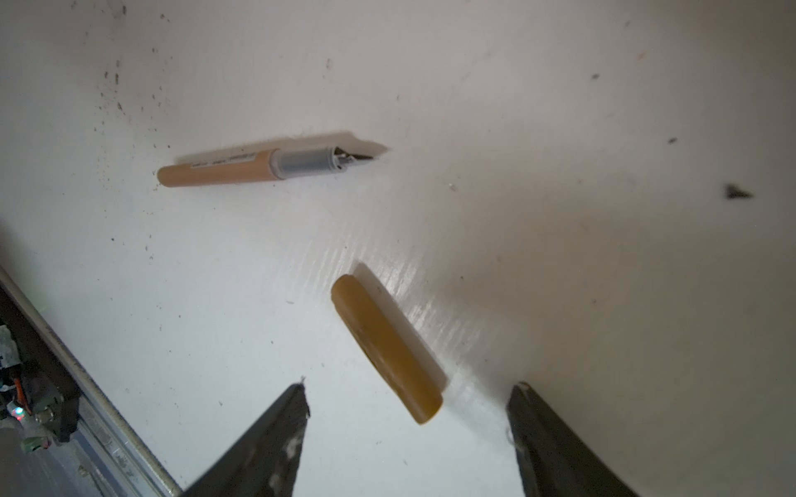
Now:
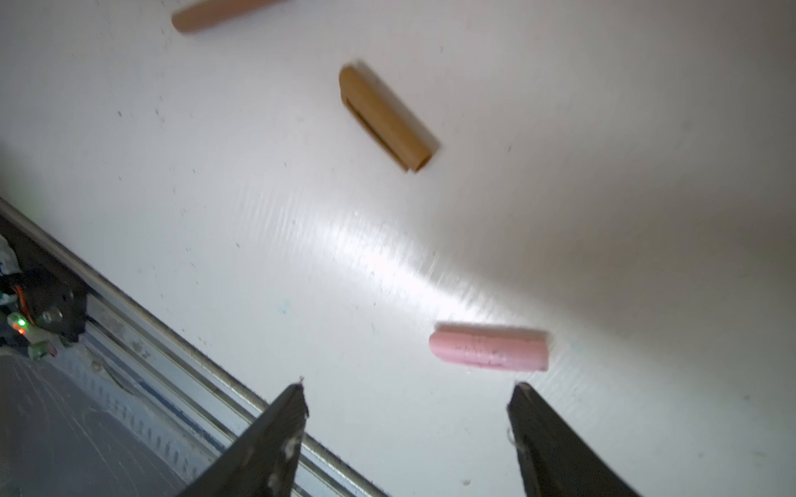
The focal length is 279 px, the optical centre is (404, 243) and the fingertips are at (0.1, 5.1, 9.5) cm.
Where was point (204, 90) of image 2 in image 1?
[190, 244]
